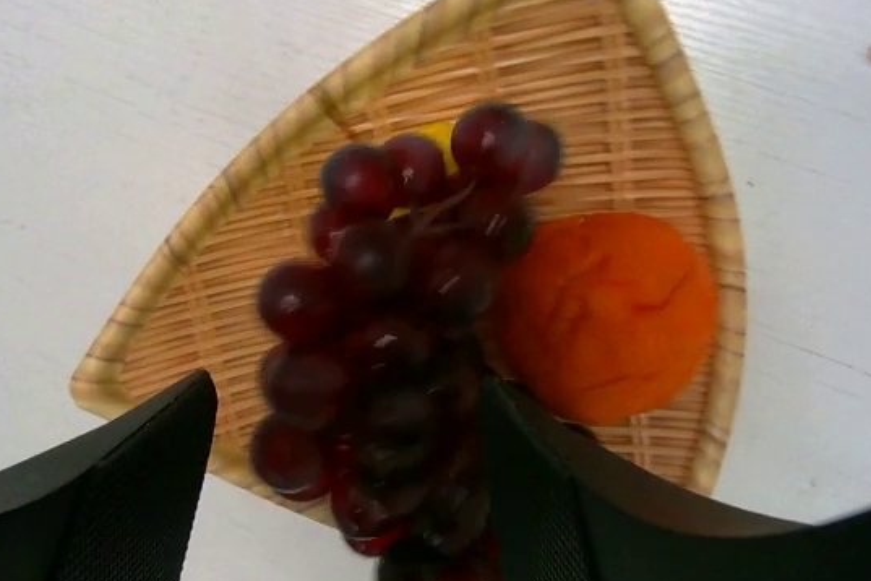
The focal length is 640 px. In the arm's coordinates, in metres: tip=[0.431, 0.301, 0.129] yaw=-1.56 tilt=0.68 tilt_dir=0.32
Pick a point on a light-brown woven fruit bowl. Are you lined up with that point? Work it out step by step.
Light-brown woven fruit bowl: at (226, 226)
Spot straight below the gripper: (345, 385)
Offset right in the image ≈ -0.065 m
Offset up in the image ≈ 0.028 m
Image right, in the arm's axes = (cos(yaw), sin(yaw)) = (cos(-1.56), sin(-1.56)) = (0.011, -1.000)
Image up, in the arm's axes = (-sin(yaw), cos(yaw)) = (1.000, 0.011)
Move = offset right × image right + offset up × image up = -0.065 × (0.011, -1.000) + 0.028 × (1.000, 0.011) = (0.027, 0.065) m
Goal = tip + move = (0.431, 0.301) + (0.027, 0.065) = (0.458, 0.366) m
Distance to move = √(0.027² + 0.065²) = 0.070 m
Lined up (within 0.02 m)? 0.070 ≥ 0.02, so no
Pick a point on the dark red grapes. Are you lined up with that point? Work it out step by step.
Dark red grapes: at (390, 322)
Spot straight below the gripper: (345, 385)
Offset right in the image ≈ 0.009 m
Offset up in the image ≈ 0.014 m
Image right, in the arm's axes = (cos(yaw), sin(yaw)) = (cos(-1.56), sin(-1.56)) = (0.011, -1.000)
Image up, in the arm's axes = (-sin(yaw), cos(yaw)) = (1.000, 0.011)
Move = offset right × image right + offset up × image up = 0.009 × (0.011, -1.000) + 0.014 × (1.000, 0.011) = (0.014, -0.009) m
Goal = tip + move = (0.431, 0.301) + (0.014, -0.009) = (0.445, 0.292) m
Distance to move = √(0.014² + (-0.009)²) = 0.017 m
Lined up (within 0.02 m)? 0.017 < 0.02, so yes
